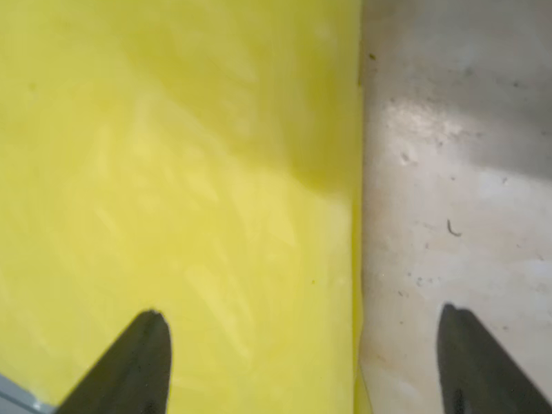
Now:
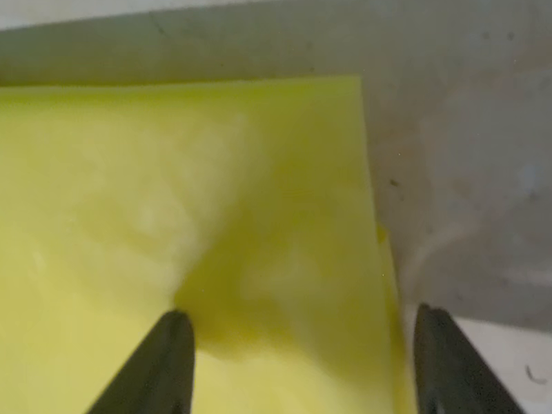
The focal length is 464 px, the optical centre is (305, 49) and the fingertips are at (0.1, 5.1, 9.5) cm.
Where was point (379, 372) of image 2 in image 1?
[343, 190]
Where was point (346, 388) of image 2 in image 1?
[316, 200]
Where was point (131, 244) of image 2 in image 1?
[170, 71]
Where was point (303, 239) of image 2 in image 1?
[302, 73]
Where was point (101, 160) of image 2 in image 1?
out of view
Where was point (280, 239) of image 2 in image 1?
[285, 72]
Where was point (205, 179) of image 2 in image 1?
[239, 20]
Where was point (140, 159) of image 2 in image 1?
[193, 0]
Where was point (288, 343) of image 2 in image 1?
[275, 161]
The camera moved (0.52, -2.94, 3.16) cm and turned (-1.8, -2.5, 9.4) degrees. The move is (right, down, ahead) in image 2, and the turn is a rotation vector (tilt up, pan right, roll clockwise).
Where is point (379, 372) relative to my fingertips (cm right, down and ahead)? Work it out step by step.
Match in image 1: (343, 190)
Lens distortion: small
Without the rotation = (343, 190) rotated by (1.8, 2.5, -9.4) degrees = (384, 165)
Disparity in y = 165 - 372 = -207 px
Pixels from centre = 165 - 49 = 116 px
Depth = (focal length × move down - pixels from centre × move ahead) / disparity = (464 × (-2.94) - 116 × 3.16) / (-207) = (-1364.16 - 366.56) / (-207) = -1730.72 / (-207) = 8.4 cm
Right of the camera ≈ 1.3 cm
Down from the camera ≈ 5.4 cm
From the fingertips = (right, down, depth) - fingertips = (1.3, 5.4, 8.4) - (0.1, 5.1, 9.5) = (1.2, 0.3, -1.1) cm
Between the fingers? yes
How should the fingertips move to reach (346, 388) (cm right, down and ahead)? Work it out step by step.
Match in image 1: (316, 200)
Lens distortion: small
Without the rotation = (316, 200) rotated by (1.8, 2.5, -9.4) degrees = (359, 179)
Disparity in y = 179 - 388 = -209 px
Pixels from centre = 179 - 49 = 130 px
Depth = (focal length × move down - pixels from centre × move ahead) / disparity = (464 × (-2.94) - 130 × 3.16) / (-209) = (-1364.16 - 410.8) / (-209) = -1774.96 / (-209) = 8.5 cm
Right of the camera ≈ 0.7 cm
Down from the camera ≈ 5.8 cm
From the fingertips = (right, down, depth) - fingertips = (0.7, 5.8, 8.5) - (0.1, 5.1, 9.5) = (0.6, 0.7, -1.0) cm
Between the fingers? yes
